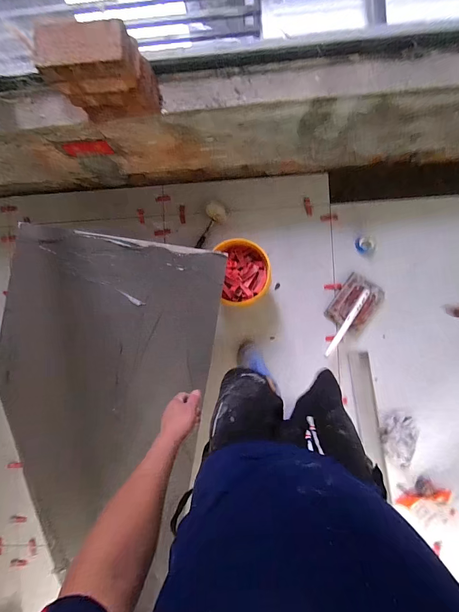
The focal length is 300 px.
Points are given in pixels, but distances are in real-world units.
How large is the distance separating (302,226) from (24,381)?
4.031 ft

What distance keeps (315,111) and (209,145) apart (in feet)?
1.182

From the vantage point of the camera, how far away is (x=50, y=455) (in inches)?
39.49

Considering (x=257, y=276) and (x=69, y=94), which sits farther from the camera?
(x=257, y=276)

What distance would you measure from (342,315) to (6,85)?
138.5cm

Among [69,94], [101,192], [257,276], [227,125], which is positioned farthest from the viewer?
[101,192]

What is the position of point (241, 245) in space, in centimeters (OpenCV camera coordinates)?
(4.7, -22.8, 113.9)

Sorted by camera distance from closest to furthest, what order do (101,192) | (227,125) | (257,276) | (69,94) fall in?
(69,94) < (227,125) < (257,276) < (101,192)

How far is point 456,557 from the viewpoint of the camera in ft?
3.884

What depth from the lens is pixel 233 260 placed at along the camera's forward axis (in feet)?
3.810

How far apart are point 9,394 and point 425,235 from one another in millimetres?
1754

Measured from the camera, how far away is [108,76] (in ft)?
2.524

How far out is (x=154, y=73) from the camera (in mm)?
842

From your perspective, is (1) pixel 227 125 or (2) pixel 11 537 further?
(2) pixel 11 537

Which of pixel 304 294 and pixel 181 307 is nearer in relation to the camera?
pixel 181 307

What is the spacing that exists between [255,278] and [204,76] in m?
0.649

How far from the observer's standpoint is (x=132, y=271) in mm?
1017

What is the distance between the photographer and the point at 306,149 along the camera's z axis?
1.122 metres

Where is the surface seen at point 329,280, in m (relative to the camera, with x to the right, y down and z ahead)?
(0.438, -0.112, 1.322)

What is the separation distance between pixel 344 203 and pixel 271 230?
338 millimetres

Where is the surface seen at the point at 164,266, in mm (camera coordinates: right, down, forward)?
(-217, -133, 1006)

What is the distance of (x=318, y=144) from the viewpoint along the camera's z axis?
1092 mm

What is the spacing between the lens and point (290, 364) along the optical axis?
134.3 centimetres
